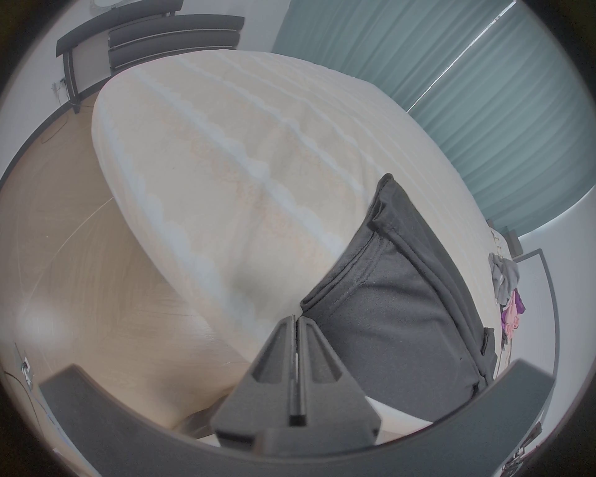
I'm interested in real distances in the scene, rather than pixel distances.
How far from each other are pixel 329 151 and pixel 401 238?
0.12 m

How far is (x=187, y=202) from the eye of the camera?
0.09 metres

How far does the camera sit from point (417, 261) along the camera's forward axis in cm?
14.0

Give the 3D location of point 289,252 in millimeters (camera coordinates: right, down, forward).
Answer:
(-5, 9, 105)

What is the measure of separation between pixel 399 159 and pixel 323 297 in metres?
0.30

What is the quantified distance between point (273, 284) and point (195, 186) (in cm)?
8.4

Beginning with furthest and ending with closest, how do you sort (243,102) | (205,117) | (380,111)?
(380,111), (243,102), (205,117)

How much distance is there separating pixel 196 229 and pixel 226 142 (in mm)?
80

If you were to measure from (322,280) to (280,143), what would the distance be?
0.13 meters

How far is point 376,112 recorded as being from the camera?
1.134 feet

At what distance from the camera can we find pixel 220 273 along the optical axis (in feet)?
0.29

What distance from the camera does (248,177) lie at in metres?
0.11

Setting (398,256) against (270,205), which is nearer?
(270,205)

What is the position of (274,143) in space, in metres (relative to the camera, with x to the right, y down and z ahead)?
(-0.021, -0.089, 0.135)

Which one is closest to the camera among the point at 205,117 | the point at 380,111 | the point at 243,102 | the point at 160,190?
the point at 160,190

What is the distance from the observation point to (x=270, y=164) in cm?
12.4

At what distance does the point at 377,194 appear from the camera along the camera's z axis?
163 mm

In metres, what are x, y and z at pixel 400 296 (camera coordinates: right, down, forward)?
(0.095, 0.053, 0.128)

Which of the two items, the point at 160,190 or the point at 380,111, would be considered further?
the point at 380,111

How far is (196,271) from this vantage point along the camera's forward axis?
0.287 ft

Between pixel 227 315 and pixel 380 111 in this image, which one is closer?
pixel 227 315

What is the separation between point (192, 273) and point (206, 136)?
111 millimetres

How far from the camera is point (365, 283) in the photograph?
11.9cm
